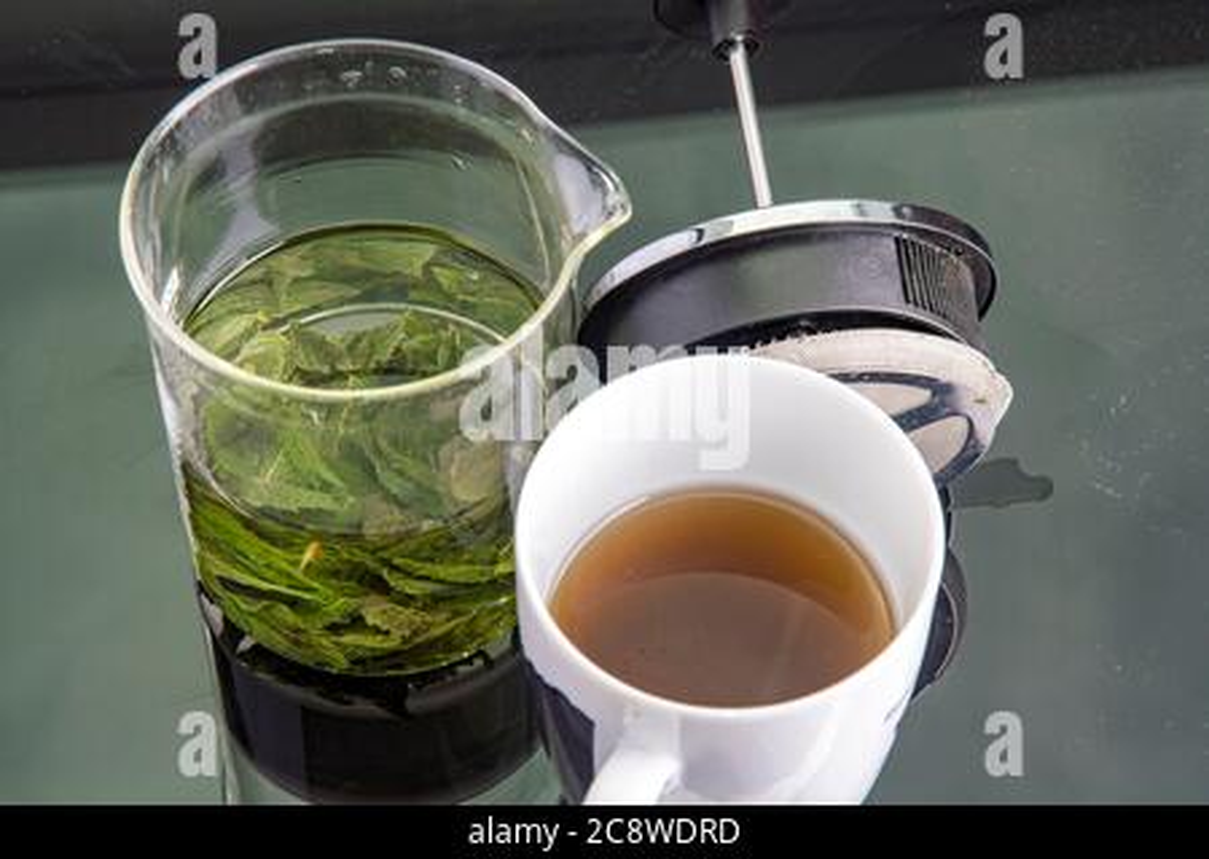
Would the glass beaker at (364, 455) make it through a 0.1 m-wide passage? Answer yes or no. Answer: Yes.
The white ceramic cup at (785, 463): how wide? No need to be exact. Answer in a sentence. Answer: From the image, the width of the white ceramic cup at (785, 463) is estimated at 0.08 m.
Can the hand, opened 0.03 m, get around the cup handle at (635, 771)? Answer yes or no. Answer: Yes.
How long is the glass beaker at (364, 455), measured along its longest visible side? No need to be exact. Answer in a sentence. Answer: The estimate for the length of the glass beaker at (364, 455) is 0.16 m.
